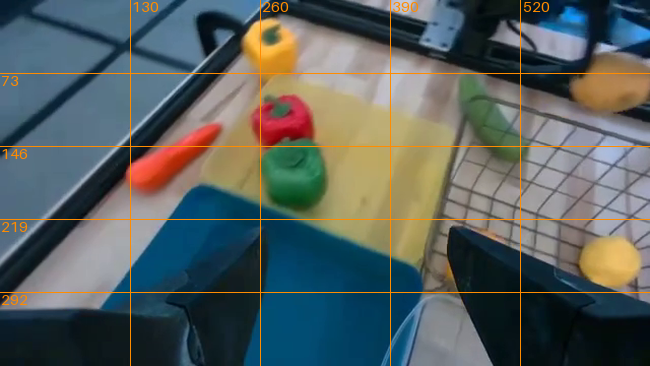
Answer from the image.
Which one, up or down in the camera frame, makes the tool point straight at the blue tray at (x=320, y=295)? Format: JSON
{"value": "down"}
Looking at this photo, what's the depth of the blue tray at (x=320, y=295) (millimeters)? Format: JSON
{"value_mm": 359}
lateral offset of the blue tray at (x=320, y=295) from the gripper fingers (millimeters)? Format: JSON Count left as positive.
{"left_mm": 19}
